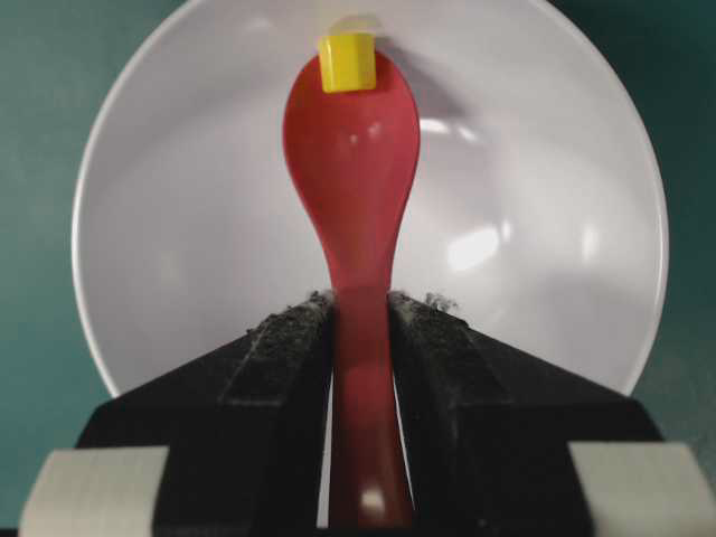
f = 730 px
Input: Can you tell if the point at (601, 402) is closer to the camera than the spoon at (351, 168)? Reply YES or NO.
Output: YES
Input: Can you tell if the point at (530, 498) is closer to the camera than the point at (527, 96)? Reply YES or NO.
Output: YES
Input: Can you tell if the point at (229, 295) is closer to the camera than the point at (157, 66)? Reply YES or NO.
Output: NO
